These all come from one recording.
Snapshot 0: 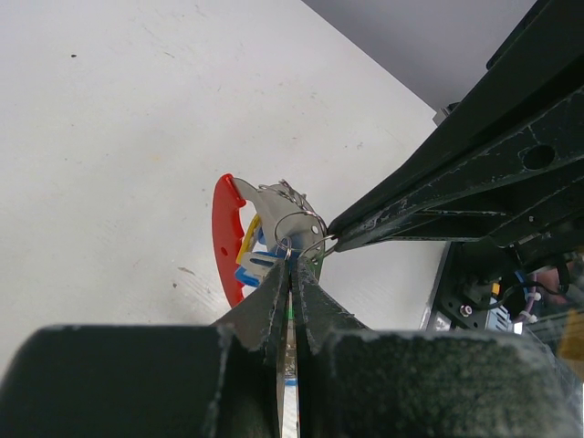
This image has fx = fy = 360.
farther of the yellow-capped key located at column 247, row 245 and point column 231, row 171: point column 231, row 171
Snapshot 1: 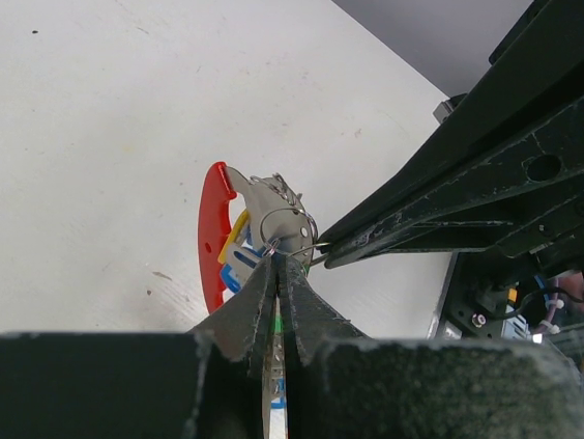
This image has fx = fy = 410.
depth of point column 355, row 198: 44.0 cm
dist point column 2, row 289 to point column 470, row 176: 28.6 cm
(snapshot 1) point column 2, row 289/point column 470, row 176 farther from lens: point column 2, row 289
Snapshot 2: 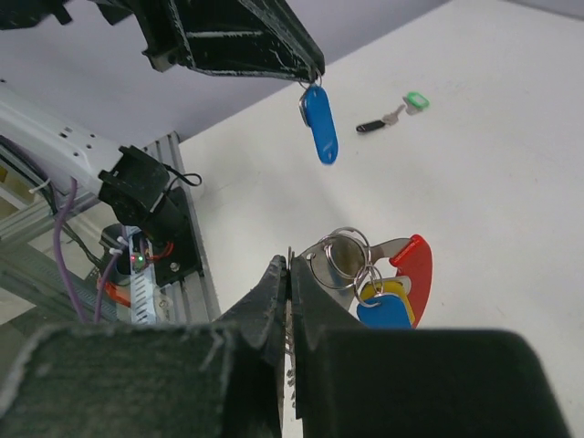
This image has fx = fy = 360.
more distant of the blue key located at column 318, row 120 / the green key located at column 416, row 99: the green key
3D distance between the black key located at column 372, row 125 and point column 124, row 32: 47.7 cm
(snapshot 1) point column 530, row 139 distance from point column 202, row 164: 29.4 cm
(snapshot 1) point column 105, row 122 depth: 34.8 cm
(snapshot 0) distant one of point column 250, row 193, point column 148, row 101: point column 148, row 101
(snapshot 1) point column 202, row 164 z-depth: 37.3 cm
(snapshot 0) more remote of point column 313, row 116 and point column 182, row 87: point column 313, row 116
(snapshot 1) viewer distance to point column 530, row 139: 12.5 cm
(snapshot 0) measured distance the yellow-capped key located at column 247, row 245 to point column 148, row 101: 26.5 cm
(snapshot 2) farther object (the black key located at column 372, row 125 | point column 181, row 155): point column 181, row 155
